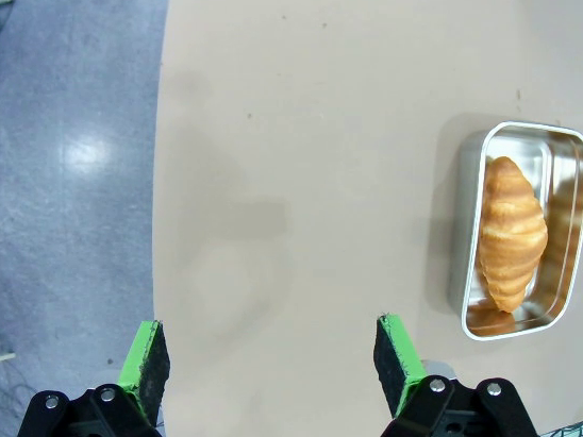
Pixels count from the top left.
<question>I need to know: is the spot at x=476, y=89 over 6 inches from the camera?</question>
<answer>yes</answer>
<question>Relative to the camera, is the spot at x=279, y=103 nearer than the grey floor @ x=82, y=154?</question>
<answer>yes</answer>
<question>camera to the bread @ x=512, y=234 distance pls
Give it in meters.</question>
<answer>about 0.287 meters</answer>
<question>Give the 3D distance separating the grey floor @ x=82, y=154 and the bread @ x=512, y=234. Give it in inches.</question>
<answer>about 47.3 inches</answer>
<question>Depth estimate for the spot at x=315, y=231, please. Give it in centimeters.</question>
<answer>about 32.2 centimeters</answer>
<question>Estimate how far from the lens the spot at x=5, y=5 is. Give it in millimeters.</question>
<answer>about 954 millimeters</answer>
